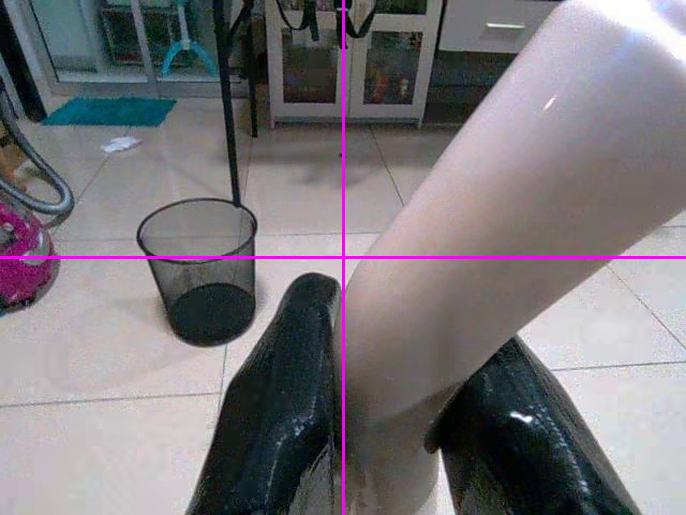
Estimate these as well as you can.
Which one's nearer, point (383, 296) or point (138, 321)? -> point (383, 296)
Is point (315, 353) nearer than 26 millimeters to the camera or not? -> no
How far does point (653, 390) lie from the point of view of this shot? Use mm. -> about 893 millimeters
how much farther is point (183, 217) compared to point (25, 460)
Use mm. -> about 225 millimeters
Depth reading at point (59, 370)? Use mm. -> about 865 millimeters
